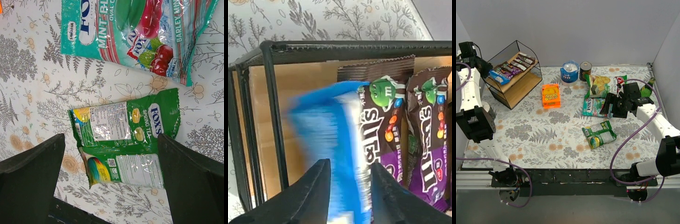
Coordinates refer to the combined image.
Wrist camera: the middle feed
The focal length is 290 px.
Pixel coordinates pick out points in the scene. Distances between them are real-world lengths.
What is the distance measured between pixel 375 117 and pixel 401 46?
0.08m

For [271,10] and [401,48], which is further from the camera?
[271,10]

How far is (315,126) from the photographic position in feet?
0.60

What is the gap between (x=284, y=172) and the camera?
121 mm

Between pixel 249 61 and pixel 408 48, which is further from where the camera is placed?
pixel 249 61

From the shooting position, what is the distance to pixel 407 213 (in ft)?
0.26

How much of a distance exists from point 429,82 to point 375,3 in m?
0.22

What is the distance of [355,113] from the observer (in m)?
0.19

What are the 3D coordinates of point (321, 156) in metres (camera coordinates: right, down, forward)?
(-0.011, 0.029, 0.186)

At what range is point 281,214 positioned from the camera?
3.08 inches

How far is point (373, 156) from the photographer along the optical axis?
211 millimetres

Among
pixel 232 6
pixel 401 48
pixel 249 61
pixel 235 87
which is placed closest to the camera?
pixel 401 48

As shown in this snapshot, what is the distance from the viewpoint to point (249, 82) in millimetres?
195

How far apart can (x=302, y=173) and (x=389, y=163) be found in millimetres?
70

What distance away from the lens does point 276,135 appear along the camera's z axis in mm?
118

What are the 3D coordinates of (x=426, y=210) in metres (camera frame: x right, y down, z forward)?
(0.025, 0.028, 0.081)

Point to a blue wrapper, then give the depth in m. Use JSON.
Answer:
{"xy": [324, 133], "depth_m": 0.181}

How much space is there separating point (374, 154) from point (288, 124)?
6.7cm
